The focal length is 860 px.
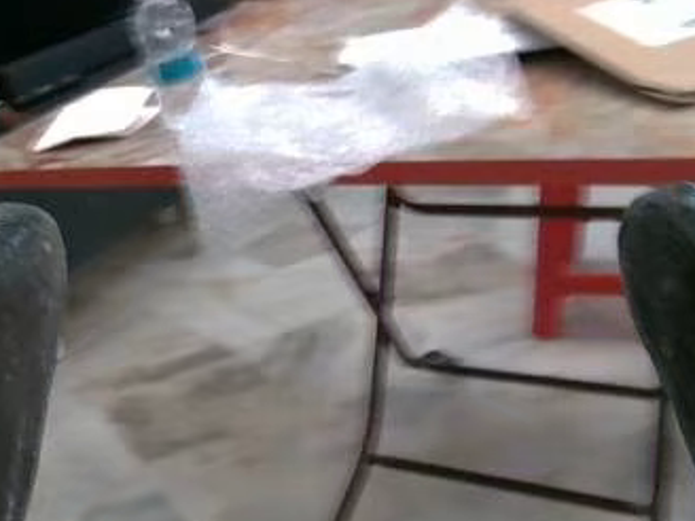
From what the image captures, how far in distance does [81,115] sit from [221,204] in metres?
0.286

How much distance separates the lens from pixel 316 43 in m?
0.897

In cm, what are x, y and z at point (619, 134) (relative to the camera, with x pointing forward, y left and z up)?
(52.1, -15.7, 7.3)

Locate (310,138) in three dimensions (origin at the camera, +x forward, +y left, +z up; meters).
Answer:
(0.592, 0.027, 0.083)

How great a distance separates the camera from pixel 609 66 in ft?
1.963

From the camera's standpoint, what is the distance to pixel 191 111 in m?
0.708

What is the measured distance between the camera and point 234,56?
92.5cm

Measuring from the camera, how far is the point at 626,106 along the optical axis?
557 mm

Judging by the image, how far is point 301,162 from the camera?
573 millimetres

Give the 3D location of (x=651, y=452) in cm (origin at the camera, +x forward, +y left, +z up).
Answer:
(128.8, -43.8, -27.9)

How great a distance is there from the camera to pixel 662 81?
55.6 cm

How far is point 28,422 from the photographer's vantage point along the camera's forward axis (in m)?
0.080

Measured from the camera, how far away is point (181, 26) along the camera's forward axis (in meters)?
0.737
